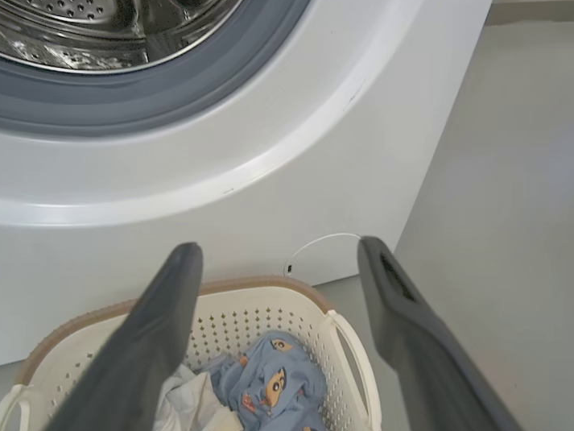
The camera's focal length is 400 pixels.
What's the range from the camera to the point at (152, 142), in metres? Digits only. 0.305
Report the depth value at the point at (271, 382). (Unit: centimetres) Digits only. 38.4
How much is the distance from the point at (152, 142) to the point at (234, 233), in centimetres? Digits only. 12.7
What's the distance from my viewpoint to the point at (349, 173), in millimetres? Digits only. 378
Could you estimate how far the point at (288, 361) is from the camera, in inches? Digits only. 15.7
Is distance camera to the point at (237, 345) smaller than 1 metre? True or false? True.
